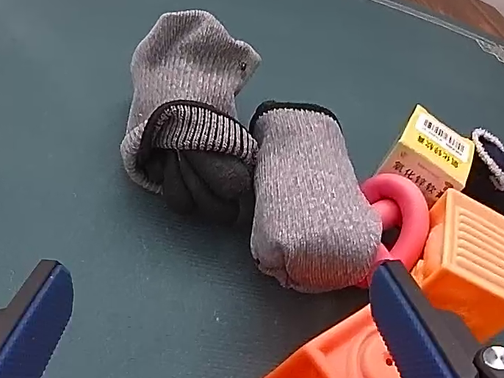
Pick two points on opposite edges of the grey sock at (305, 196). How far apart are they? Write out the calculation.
Real size: about 4.5 cm
Opposite edges: (254, 196), (362, 196)
Size in pixels = 362 - 254 = 108 px
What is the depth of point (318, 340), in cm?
13.2
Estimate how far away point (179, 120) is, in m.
0.19
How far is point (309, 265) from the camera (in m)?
0.16
